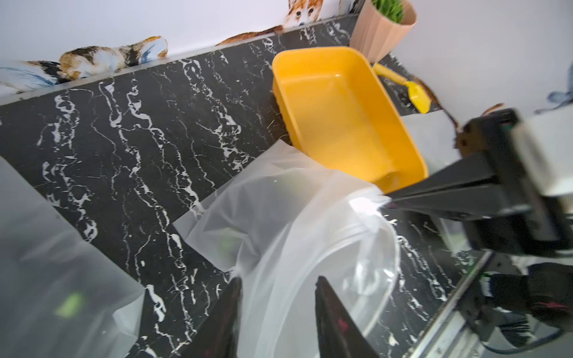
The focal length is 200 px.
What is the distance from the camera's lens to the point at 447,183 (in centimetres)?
15.2

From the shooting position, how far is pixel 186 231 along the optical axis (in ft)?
1.094

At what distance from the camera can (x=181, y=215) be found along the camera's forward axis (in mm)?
340

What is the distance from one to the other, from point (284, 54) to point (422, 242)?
0.481 metres

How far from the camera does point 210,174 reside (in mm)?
376

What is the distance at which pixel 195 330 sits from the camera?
0.960 ft

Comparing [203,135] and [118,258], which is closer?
[118,258]

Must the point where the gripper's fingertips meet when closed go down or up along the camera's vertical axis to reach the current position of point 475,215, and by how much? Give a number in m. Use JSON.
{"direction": "up", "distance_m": 0.022}

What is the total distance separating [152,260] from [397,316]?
0.432 m

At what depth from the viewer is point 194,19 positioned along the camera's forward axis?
426 millimetres

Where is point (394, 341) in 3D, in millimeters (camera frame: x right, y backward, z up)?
(200, -350, -275)

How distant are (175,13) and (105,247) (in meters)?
0.417

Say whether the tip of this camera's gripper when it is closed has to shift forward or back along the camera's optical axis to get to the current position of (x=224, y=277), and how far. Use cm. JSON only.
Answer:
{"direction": "forward", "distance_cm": 22.8}

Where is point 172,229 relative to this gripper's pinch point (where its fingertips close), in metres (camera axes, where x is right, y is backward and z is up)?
(-0.177, -0.235, -0.035)

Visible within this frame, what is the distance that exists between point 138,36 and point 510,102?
86.2 cm

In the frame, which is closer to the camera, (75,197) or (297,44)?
(75,197)

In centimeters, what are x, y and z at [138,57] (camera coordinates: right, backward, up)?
(-29.7, -42.0, 23.0)

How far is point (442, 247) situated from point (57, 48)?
81.7 cm

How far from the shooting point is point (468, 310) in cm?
39.2

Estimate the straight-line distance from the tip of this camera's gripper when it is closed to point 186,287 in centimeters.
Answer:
28.0

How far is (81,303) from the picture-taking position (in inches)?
10.14

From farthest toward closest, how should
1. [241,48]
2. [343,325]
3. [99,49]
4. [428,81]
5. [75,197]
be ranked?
[428,81] > [241,48] > [99,49] > [75,197] > [343,325]

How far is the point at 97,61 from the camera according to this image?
0.386m

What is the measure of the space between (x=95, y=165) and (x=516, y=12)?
0.893 meters

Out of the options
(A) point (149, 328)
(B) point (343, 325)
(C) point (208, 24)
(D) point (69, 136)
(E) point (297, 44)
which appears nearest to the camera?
(B) point (343, 325)

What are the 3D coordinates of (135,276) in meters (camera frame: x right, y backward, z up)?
(-0.215, -0.297, -0.142)

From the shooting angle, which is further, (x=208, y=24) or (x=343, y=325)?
(x=208, y=24)
